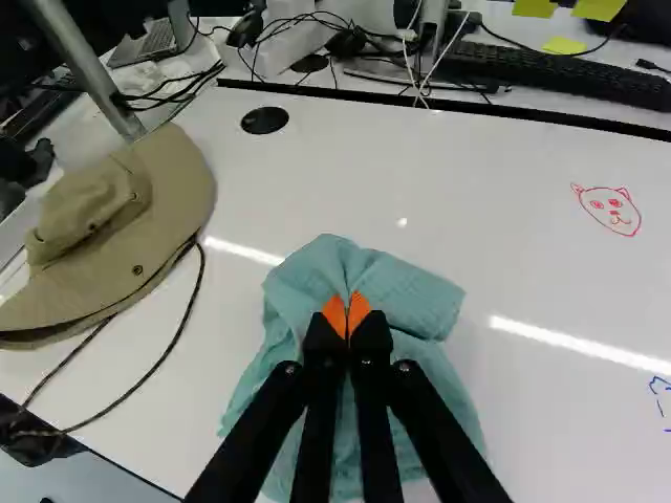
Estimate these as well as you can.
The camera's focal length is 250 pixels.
In the comparison between the white table at (346, 156) and the crumpled towel at (410, 292), the closer to the camera is the crumpled towel.
In the comparison between the spot at (172, 132) and the spot at (232, 363), the closer to the camera is the spot at (232, 363).
In the comparison between the keyboard at (555, 73) and the red face drawing at (608, 210), the closer to the camera is the red face drawing.
